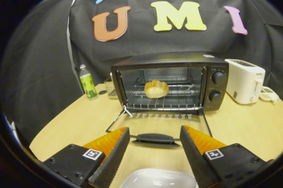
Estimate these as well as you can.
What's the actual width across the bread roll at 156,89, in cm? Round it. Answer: Something like 7cm.
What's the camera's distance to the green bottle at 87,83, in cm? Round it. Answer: Roughly 43cm.
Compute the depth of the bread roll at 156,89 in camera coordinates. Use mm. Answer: Its depth is about 305mm.
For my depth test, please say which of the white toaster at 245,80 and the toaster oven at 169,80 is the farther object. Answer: The toaster oven is further away.
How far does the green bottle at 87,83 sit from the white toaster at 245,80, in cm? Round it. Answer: I get 66cm.
